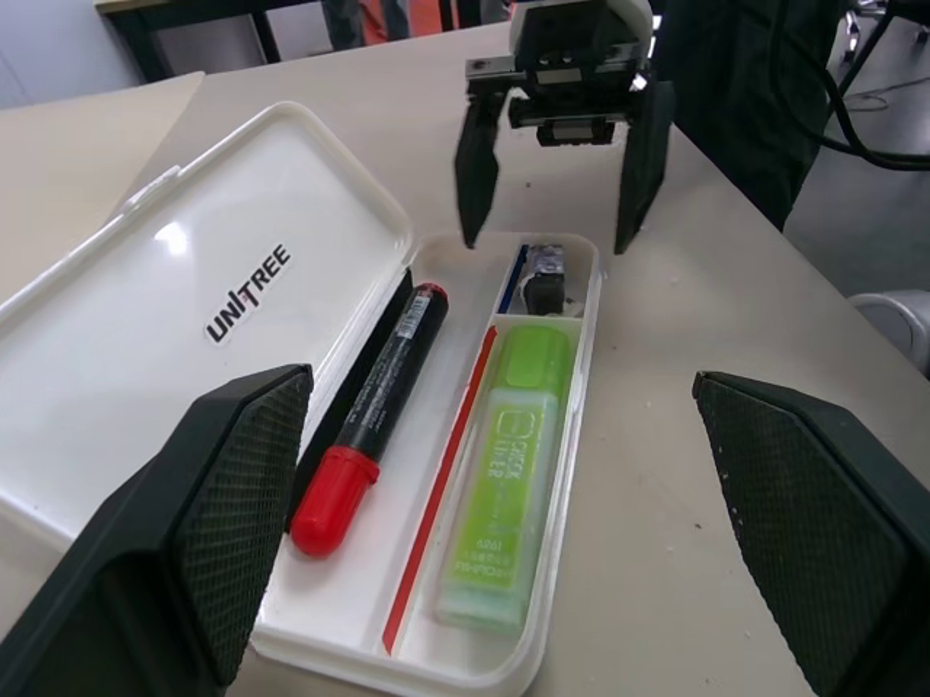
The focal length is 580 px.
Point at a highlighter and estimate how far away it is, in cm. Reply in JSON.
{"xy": [512, 471], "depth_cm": 18.1}
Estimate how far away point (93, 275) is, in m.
0.166
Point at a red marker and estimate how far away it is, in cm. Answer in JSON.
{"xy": [375, 414], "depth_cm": 20.3}
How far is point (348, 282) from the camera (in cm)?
23.9
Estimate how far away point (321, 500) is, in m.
0.176
